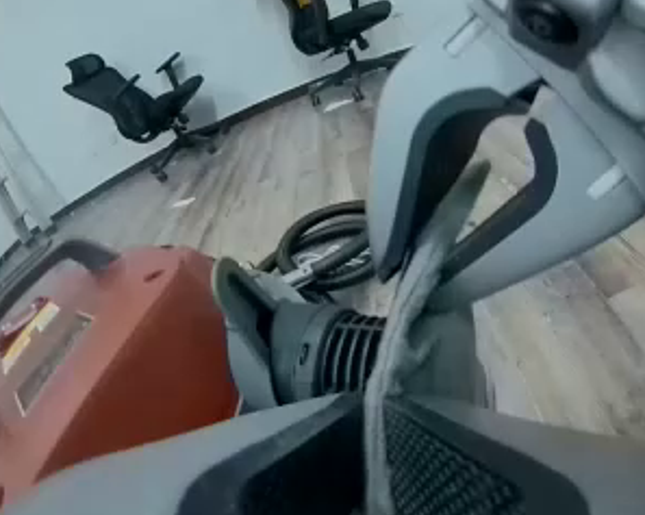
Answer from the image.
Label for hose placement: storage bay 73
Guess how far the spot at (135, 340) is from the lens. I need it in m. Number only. 0.132
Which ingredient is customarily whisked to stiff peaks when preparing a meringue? Egg whites
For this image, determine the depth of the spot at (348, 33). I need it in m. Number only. 1.760
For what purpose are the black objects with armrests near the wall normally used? Sitting at a desk
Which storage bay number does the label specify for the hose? Storage bay 73
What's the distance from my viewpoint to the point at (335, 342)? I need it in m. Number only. 0.143
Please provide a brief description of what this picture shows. A tilted view from a robot's wrist or hand-held gripper shows grey gripper parts holding a strip of grey material, with a reddish-orange machine, a coiled dark hose and two black office chairs on a wood-look floor.
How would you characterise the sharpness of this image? Somewhat soft and blurry
